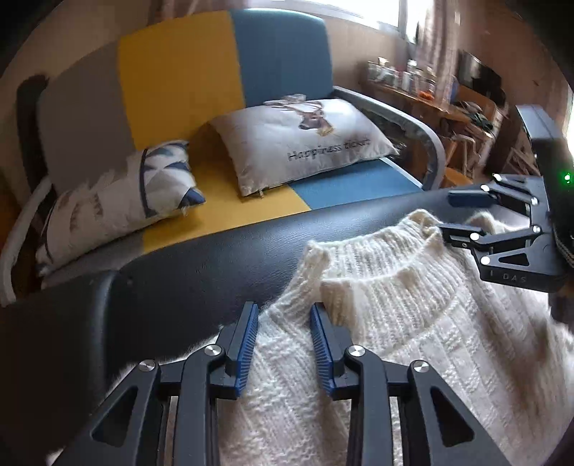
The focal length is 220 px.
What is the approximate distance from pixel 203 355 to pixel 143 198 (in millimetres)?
435

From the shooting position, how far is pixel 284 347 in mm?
106

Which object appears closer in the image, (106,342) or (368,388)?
(368,388)

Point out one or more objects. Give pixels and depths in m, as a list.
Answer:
- cluttered wooden shelf (431,93): 0.769 m
- cream-white knit sweater (395,305): 0.119 m
- white deer pillow (305,140): 0.513 m
- patterned pillow (118,201): 0.369 m

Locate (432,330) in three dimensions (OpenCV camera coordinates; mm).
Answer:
(93, 50, 108)

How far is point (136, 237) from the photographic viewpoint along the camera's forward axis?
0.420m

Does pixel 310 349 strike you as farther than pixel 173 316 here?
No

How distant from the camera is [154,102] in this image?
0.466 meters

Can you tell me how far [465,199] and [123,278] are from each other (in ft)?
1.082

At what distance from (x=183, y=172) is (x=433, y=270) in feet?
1.666

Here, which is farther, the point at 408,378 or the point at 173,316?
the point at 173,316

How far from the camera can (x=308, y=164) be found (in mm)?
526

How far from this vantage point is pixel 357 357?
0.072 metres

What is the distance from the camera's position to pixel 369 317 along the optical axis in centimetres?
11.4

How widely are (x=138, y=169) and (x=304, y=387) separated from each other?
1.755ft

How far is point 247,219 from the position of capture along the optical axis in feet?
1.492

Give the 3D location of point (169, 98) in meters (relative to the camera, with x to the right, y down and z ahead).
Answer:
(-0.343, -0.456, 0.479)

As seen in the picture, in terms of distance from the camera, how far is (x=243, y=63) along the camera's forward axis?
0.502 metres
